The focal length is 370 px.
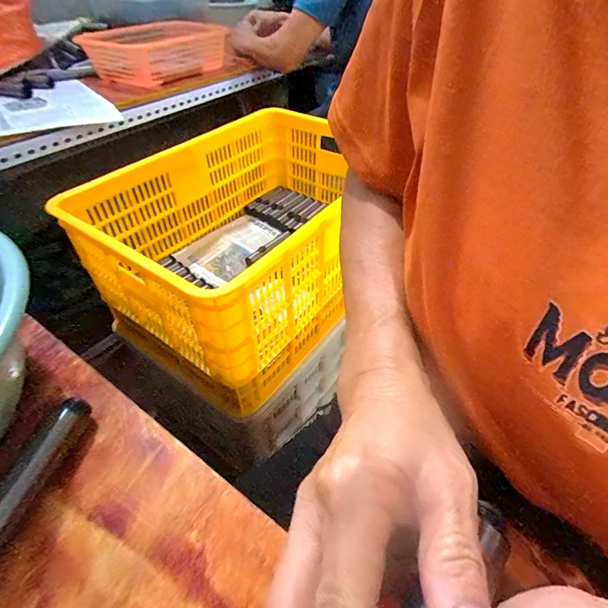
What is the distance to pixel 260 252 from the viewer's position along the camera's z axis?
34.53 inches

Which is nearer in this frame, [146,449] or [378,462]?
[378,462]

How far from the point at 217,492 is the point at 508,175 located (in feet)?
0.80

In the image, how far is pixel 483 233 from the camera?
0.578ft

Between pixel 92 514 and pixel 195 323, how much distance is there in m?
0.31

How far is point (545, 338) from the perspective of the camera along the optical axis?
14.8cm

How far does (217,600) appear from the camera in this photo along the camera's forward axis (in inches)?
8.00

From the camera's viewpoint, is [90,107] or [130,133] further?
[90,107]

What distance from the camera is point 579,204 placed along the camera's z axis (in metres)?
0.15

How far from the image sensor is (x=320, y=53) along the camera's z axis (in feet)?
3.95

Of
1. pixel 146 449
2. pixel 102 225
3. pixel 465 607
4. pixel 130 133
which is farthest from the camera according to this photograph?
pixel 130 133

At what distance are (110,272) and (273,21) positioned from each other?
39.39 inches

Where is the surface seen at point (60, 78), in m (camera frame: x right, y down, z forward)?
(-0.614, -0.570, 0.937)

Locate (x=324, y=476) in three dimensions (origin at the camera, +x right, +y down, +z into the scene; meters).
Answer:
(0.008, 0.069, 0.148)

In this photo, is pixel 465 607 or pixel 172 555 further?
pixel 172 555

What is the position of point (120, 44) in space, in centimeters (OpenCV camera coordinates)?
(-49.8, -70.1, 100.6)

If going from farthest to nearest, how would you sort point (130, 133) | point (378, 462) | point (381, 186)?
point (130, 133), point (381, 186), point (378, 462)

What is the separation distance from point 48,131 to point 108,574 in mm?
827

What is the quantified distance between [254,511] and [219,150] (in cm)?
81.5

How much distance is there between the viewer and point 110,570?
21.3 cm

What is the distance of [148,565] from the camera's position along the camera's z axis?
214mm

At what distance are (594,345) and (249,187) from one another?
94.3 centimetres

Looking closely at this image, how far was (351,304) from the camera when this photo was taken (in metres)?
0.27
